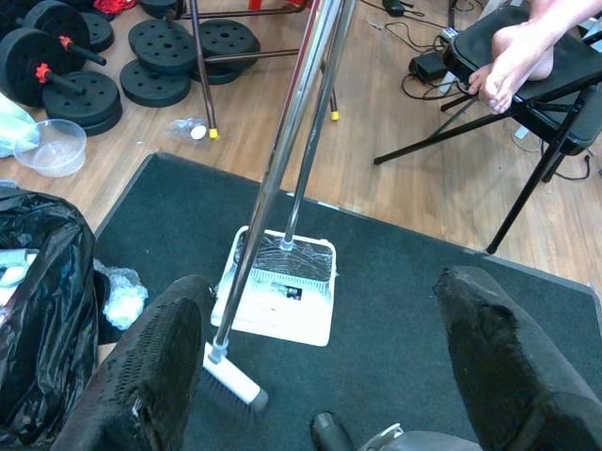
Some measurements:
Please tell me the depth of the point at (211, 75) as seen from the camera. Use metres. Format: JSON
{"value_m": 1.208}
The point at (503, 340) and the point at (292, 339): which of them is farther from the lens? Format: JSON
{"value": "point at (292, 339)"}
Estimate the distance that separates the point at (499, 44) and the point at (372, 75). Use metres. Format: JSON
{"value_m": 0.665}
Tell me which of the point at (466, 228) and the point at (499, 44) sits nearer to the lens. Format: JSON
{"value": "point at (499, 44)"}
Report the depth value at the point at (372, 75). Use metres. Format: JSON
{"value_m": 1.427}
How far from the camera would you say the point at (167, 169) is, in metres? Format: JSON
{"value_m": 1.021}
